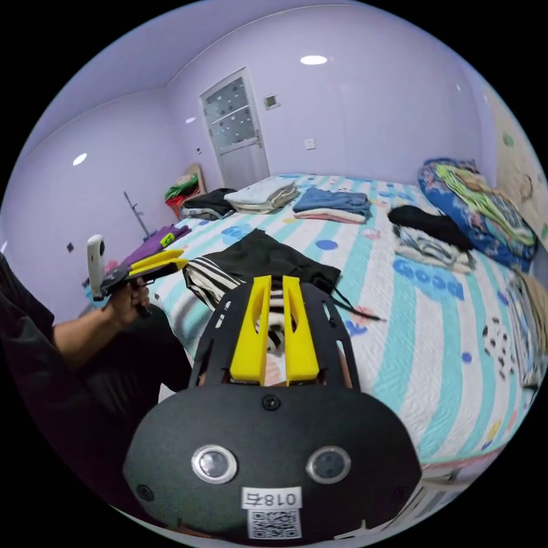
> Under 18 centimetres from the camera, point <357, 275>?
no
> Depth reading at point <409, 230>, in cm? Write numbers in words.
forty-one centimetres
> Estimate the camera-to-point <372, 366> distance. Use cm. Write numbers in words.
twenty-three centimetres
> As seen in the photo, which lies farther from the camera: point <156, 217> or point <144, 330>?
point <156, 217>
